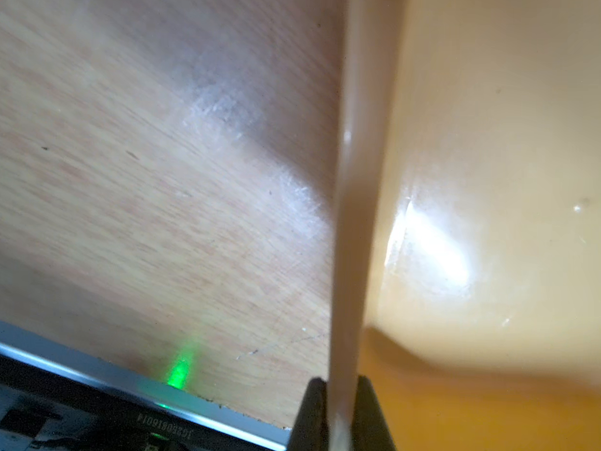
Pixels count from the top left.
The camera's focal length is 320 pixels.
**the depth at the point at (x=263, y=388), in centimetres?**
Approximately 19.5 cm

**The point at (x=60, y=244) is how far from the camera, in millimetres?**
Approximately 137 mm

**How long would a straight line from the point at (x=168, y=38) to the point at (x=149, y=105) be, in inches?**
Approximately 0.8 in

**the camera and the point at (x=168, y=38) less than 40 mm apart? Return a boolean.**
False

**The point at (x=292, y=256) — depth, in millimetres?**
Approximately 134 mm

